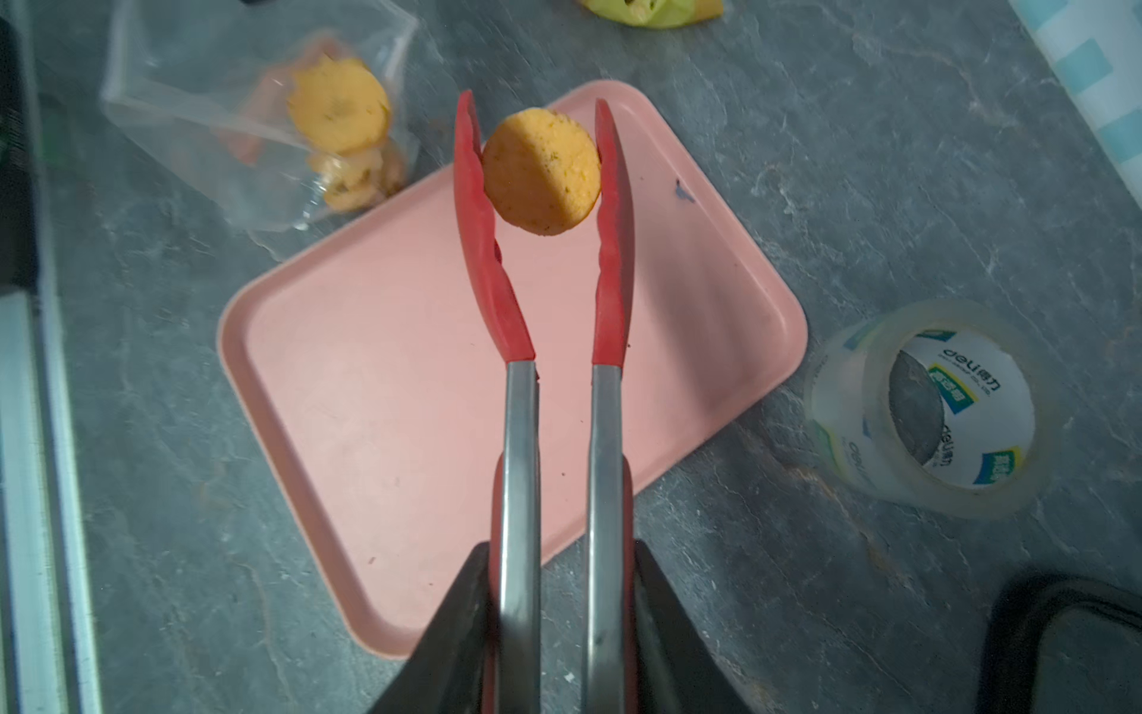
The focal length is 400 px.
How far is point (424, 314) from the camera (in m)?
0.25
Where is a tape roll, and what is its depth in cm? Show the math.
Location: (985, 474)
Opposite edges: (912, 504), (956, 300)
Apparent span = √((956 - 912)² + (504 - 300)²) = 209 px
True span ≈ 10.3 cm
Distance = focal length × true span / apparent span = 400 × 10.3 / 209 = 19.7 cm
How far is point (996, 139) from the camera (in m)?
0.29
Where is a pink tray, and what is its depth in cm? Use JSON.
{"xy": [363, 363], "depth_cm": 24.3}
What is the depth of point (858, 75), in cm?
29.4
